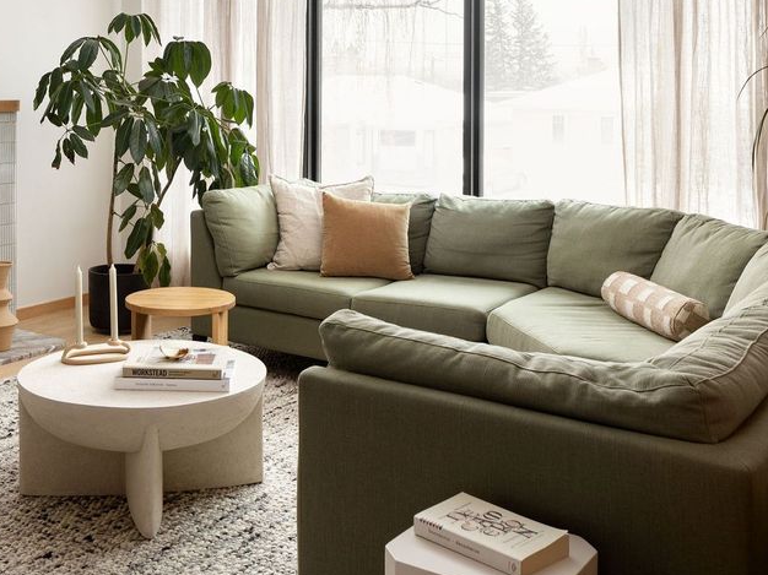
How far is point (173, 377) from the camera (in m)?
3.090
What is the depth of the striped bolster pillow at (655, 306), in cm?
365.0
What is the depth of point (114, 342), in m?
3.396
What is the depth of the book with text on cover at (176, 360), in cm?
311.7
